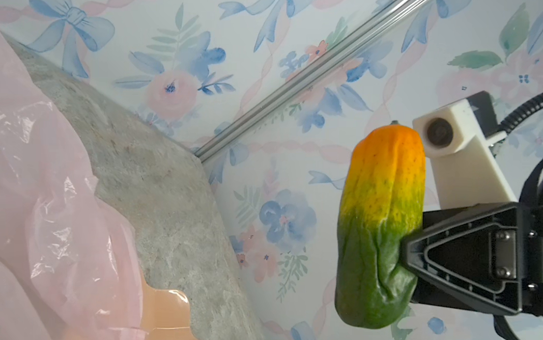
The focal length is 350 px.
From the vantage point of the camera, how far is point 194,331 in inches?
21.18

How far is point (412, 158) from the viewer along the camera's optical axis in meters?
0.245

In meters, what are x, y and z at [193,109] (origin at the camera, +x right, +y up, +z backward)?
(-0.200, 0.136, -0.873)

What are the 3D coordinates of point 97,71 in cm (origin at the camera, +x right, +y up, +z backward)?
(-34.0, 17.9, -65.7)

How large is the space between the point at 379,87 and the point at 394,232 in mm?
735

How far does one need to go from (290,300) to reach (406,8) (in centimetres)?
67.5

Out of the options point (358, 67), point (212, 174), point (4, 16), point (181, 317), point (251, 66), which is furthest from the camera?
point (212, 174)

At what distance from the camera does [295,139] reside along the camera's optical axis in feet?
3.132

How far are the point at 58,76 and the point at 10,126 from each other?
39.6 centimetres

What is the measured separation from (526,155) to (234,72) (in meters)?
0.592

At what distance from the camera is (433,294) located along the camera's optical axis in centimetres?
26.4

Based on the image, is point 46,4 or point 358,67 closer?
point 46,4

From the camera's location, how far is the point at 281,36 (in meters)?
0.838

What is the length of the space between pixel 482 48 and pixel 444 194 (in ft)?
2.167

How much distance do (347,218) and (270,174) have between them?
71.7 centimetres

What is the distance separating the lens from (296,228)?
890 mm

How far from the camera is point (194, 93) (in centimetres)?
83.6

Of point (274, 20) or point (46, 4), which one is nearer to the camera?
point (46, 4)

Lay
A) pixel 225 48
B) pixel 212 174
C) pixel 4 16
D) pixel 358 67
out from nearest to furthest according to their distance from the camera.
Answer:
pixel 4 16
pixel 225 48
pixel 358 67
pixel 212 174

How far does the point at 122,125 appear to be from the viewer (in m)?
0.674

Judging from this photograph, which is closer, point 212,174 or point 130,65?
point 130,65

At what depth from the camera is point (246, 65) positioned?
852mm

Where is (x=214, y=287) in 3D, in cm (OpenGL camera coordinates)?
(-11.7, -22.5, -68.1)
